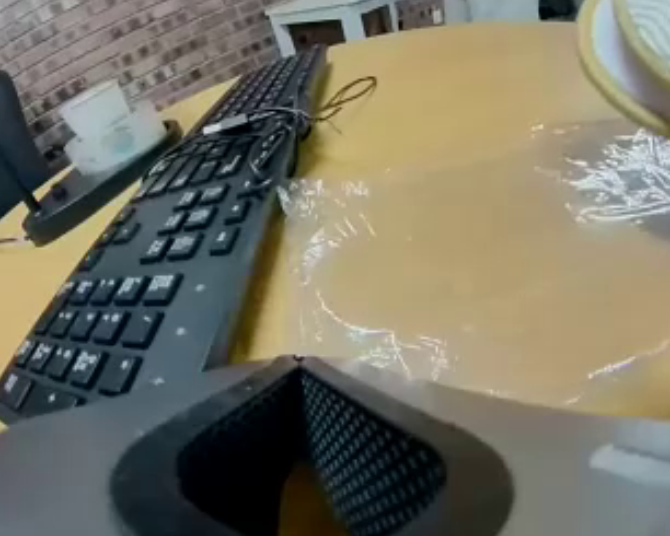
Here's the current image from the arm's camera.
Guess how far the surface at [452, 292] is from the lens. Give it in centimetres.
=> 13.2cm
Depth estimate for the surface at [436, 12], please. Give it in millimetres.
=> 1833mm
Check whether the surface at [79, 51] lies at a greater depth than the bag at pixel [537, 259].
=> yes
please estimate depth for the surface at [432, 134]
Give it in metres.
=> 0.209m
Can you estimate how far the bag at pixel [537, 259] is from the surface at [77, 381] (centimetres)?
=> 18.8cm
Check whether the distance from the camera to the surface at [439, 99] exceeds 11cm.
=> yes
